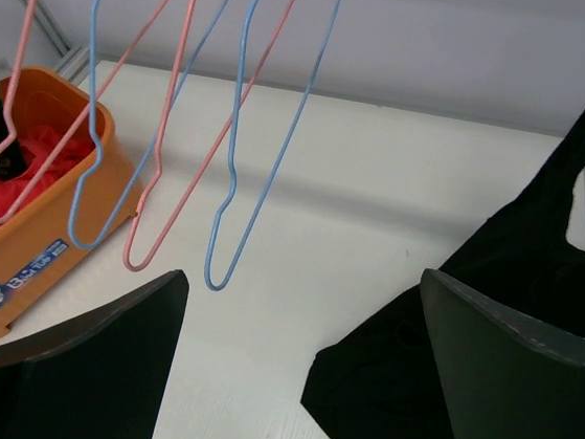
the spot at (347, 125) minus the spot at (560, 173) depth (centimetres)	39.3
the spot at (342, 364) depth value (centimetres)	50.3
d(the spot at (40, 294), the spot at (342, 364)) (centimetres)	44.5
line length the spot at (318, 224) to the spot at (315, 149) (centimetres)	15.5
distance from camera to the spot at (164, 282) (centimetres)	13.0
